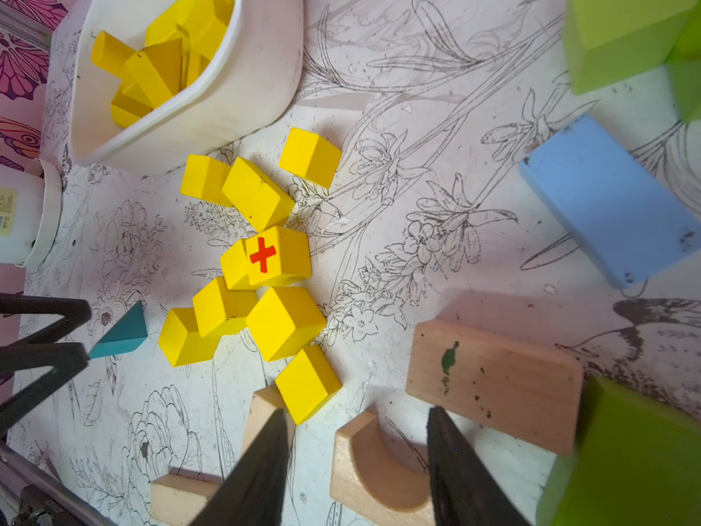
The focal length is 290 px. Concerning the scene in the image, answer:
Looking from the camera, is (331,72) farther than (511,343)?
Yes

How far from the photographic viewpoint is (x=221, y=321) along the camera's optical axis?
0.197 meters

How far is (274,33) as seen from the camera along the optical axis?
0.179 m

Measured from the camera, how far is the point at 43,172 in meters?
0.497

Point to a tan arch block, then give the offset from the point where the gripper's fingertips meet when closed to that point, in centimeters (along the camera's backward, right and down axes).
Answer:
(380, 469), offset (-5.2, 1.2, 4.6)

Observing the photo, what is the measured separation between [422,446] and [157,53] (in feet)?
1.028

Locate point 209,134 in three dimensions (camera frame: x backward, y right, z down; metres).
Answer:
(-0.227, -0.108, -0.092)

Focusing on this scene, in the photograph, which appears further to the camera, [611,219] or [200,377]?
[200,377]

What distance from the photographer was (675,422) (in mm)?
87

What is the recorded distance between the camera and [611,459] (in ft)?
0.304

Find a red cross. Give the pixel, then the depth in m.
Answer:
(260, 255), 0.184 m

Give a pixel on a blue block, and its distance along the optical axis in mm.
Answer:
[611, 200], 109 mm

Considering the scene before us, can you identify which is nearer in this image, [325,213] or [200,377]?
[325,213]

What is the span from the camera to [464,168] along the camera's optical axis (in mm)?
153

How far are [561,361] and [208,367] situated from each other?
24.4 cm

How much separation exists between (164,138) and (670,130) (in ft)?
0.956

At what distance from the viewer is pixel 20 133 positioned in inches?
22.94

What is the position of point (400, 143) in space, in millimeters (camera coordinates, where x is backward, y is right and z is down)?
(-173, 30, -66)

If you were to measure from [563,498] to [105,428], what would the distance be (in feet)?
1.372

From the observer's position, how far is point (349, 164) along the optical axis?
0.190m
